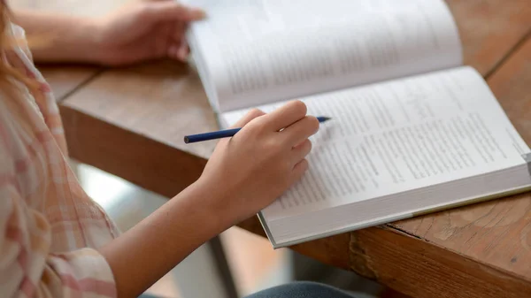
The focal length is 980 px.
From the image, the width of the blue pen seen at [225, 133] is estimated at 7 millimeters.
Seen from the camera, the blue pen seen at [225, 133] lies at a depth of 947 millimeters.
